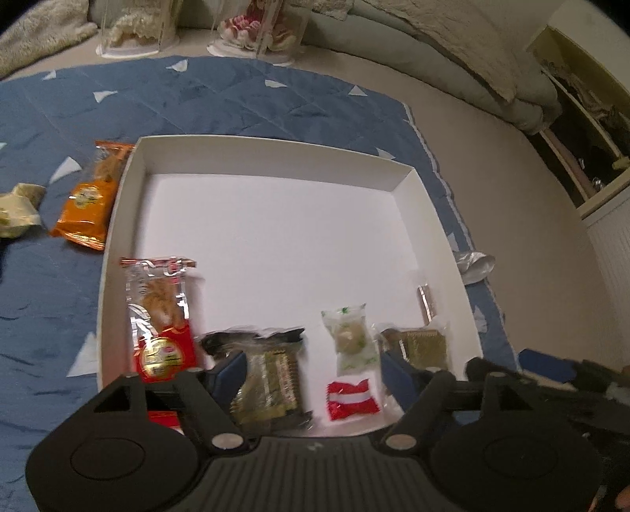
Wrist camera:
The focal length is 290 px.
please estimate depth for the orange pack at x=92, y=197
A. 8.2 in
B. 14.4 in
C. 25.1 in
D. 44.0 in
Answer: A.
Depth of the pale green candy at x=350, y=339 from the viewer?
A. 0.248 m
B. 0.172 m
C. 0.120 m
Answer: A.
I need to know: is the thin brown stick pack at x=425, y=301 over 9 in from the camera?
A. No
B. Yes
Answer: B.
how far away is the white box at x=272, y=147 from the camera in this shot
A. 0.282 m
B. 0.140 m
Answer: A.
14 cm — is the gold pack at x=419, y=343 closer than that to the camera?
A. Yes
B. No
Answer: B.
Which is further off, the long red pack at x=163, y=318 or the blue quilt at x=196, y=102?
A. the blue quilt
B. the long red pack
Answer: A.
